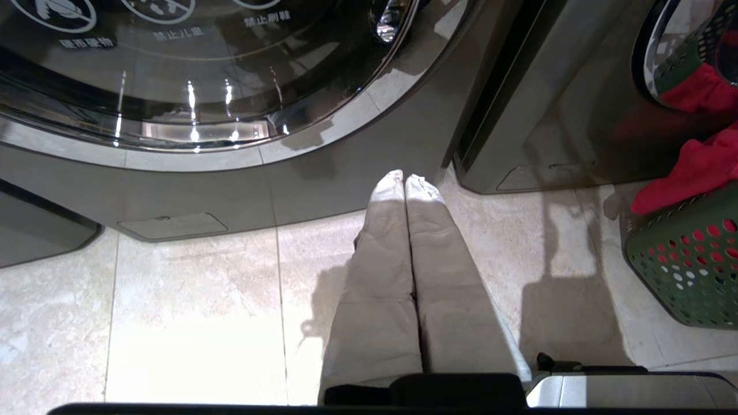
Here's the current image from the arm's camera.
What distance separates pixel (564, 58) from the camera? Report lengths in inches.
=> roughly 18.0 in
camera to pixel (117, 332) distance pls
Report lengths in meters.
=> roughly 0.763 m
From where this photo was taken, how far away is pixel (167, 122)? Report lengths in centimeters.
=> roughly 44.6 cm
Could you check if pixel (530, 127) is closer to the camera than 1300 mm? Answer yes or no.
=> yes
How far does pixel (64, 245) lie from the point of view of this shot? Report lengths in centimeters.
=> roughly 77.0 cm
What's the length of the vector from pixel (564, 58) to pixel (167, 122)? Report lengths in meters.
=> roughly 0.484 m
